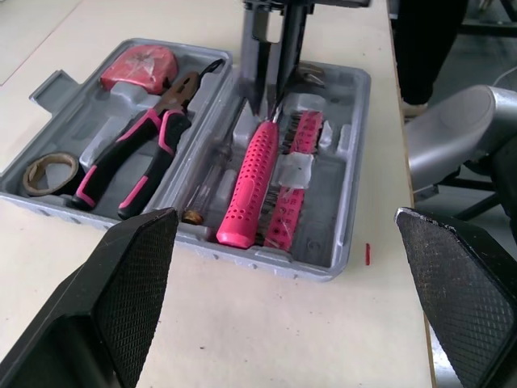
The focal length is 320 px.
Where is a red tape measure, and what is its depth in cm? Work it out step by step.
Pixel: (137, 64)
Edges: (110, 65), (177, 72)
Size in the image = √((177 - 110)² + (72 - 65)²) = 67 px
Actual size ≈ 6.2 cm
Depth = focal length · actual size / size in the image = 320 · 6.2 / 67 = 29.6 cm
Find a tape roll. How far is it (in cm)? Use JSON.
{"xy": [48, 173], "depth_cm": 24.3}
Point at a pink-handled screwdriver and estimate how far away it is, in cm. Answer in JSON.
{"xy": [250, 181], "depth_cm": 21.8}
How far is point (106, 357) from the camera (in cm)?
6.1
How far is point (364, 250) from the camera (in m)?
0.214
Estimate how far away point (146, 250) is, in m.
0.076
